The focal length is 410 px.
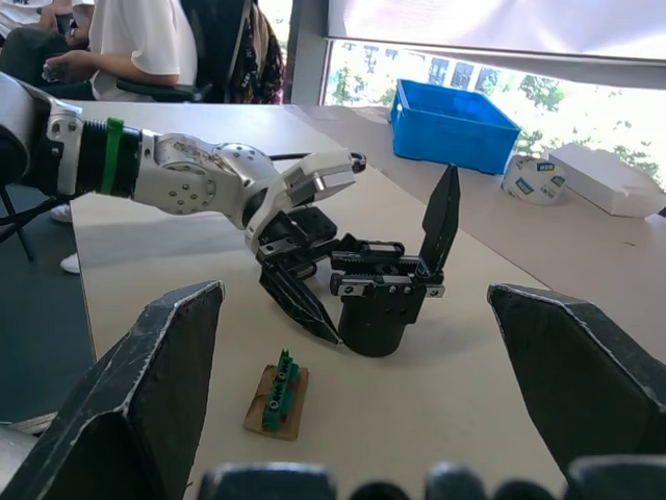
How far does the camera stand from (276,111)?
780mm

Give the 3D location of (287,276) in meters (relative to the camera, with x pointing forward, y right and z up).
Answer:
(0.291, -0.031, -0.020)

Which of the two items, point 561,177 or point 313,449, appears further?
point 561,177

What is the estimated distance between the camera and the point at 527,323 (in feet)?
0.28

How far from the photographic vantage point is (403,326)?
0.28 meters

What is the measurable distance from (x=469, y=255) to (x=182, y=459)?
0.39 metres

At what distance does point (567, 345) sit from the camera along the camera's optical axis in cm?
7.3

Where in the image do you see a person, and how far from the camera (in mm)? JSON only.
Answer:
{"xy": [136, 42], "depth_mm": 1074}

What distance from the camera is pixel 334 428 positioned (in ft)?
0.77

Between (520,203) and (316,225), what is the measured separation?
0.39m

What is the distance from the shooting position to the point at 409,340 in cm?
30.1

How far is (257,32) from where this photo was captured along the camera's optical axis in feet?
4.06

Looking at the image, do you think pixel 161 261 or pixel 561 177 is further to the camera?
pixel 561 177

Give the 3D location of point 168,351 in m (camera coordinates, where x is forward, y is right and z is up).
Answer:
(0.068, -0.027, -0.017)

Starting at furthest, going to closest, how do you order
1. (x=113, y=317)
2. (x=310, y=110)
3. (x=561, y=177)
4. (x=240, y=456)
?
(x=310, y=110), (x=561, y=177), (x=113, y=317), (x=240, y=456)

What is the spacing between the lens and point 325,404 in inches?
9.78

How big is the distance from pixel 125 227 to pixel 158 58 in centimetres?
89.9

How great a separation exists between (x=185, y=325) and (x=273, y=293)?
222 millimetres
